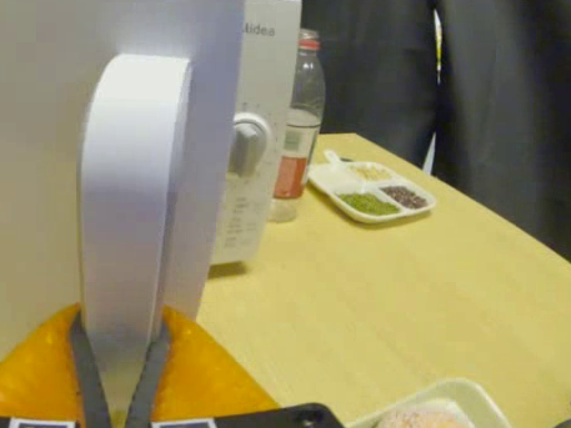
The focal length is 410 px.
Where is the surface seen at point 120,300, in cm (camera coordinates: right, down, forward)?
(-4.5, 2.9, 10.6)

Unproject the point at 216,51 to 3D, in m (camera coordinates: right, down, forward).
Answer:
(-0.017, -0.050, 0.100)

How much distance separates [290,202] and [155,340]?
0.349m

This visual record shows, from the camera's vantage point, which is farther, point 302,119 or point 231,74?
point 302,119

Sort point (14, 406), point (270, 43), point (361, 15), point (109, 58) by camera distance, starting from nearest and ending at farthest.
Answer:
1. point (14, 406)
2. point (109, 58)
3. point (270, 43)
4. point (361, 15)

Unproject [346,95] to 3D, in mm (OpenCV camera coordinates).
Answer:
(168, -317, 955)

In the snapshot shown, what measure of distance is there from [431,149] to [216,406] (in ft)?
3.936

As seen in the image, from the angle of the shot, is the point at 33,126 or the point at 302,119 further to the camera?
the point at 302,119

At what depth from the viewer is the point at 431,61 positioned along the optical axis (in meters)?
1.046

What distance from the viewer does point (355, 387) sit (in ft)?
0.922

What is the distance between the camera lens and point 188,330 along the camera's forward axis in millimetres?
126

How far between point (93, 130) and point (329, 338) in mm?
292

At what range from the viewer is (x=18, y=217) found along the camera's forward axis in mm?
113

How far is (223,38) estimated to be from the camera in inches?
3.88

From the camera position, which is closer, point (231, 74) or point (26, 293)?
point (231, 74)

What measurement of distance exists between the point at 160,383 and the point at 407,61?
3.643ft

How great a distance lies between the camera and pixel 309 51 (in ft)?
1.228

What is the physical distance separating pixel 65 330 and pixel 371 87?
3.303 ft

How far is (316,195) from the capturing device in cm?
55.4

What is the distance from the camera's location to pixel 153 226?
0.309 feet

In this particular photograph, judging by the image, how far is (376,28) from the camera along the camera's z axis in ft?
3.029

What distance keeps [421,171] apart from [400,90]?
1.416 ft

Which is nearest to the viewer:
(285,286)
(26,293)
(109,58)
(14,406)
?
(14,406)
